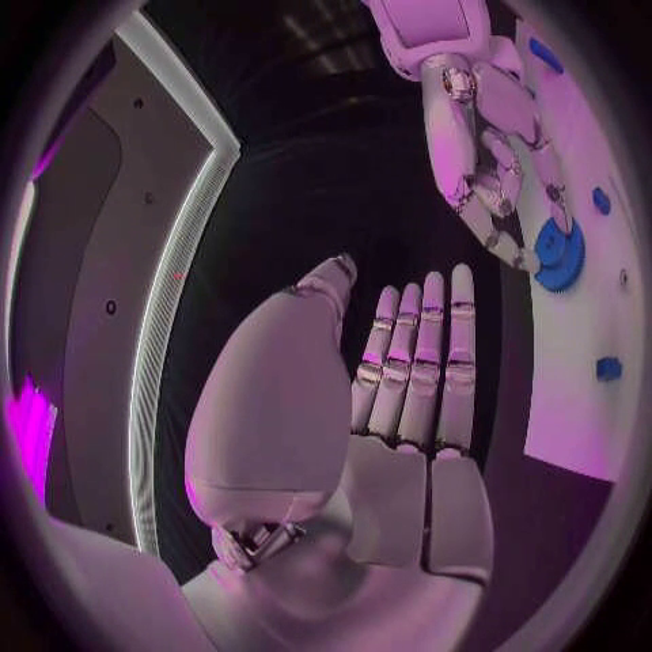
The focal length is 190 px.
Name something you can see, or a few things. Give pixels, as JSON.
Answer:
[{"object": "gear", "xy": [558, 253]}]

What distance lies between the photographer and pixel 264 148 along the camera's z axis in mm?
1153

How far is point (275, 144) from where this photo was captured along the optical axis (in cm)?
110.6

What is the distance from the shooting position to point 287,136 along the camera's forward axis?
1.079 metres
